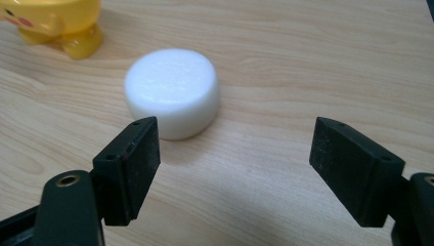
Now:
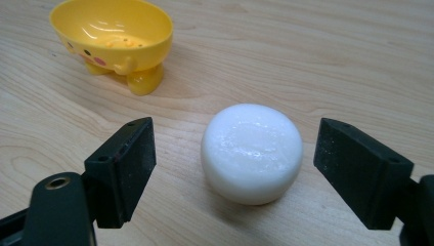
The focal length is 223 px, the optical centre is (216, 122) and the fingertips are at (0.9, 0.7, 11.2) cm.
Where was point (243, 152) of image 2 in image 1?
[160, 87]
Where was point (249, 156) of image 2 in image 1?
[164, 89]
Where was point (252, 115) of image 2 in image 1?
[171, 57]
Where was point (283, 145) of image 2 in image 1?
[196, 77]
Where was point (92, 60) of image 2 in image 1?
[18, 23]
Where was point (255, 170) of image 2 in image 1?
[170, 100]
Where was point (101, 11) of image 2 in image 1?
out of view
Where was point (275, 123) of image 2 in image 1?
[192, 61]
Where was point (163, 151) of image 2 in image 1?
[98, 105]
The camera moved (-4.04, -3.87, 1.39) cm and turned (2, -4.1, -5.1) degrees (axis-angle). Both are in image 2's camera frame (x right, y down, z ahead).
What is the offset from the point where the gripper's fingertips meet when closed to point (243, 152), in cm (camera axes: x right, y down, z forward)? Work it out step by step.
Match in image 1: (160, 87)
Lens distortion: small
Corrected for the turn = (160, 87) rotated by (-2, 4.1, 5.1) degrees = (180, 91)
Disparity in x = 180 − 243 = -63 px
Pixels from centre = 180 − 216 = -36 px
Depth = (focal length × move right − pixels from centre × move ahead) / disparity = (223 × (-4.04) − (-36) × 1.39) / (-63) = (-900.92 − (-50.04)) / (-63) = -850.88 / (-63) = 13.5 cm
Right of the camera = (x − centre x) × depth / focal length = (243 − 216) × 13.5 / 223 = 1.6 cm
Down from the camera = (y − centre y) × depth / focal length = (152 − 122) × 13.5 / 223 = 1.8 cm
From the fingertips = (right, down, depth) − fingertips = (1.6, 1.8, 13.5) − (0.9, 0.7, 11.2) = (0.7, 1.1, 2.3) cm
Would the fingertips close on that exact spot? no
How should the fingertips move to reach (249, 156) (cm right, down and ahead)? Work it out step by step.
Match in image 1: (164, 89)
Lens distortion: small
Corrected for the turn = (164, 89) rotated by (-2, 4.1, 5.1) degrees = (183, 94)
Disparity in x = 183 − 249 = -66 px
Pixels from centre = 183 − 216 = -33 px
Depth = (focal length × move right − pixels from centre × move ahead) / disparity = (223 × (-4.04) − (-33) × 1.39) / (-66) = (-900.92 − (-45.87)) / (-66) = -855.05 / (-66) = 13.0 cm
Right of the camera = (x − centre x) × depth / focal length = (249 − 216) × 13.0 / 223 = 1.9 cm
Down from the camera = (y − centre y) × depth / focal length = (156 − 122) × 13.0 / 223 = 2.0 cm
From the fingertips = (right, down, depth) − fingertips = (1.9, 2.0, 13.0) − (0.9, 0.7, 11.2) = (1.0, 1.3, 1.8) cm
Would the fingertips close on that exact spot? maybe
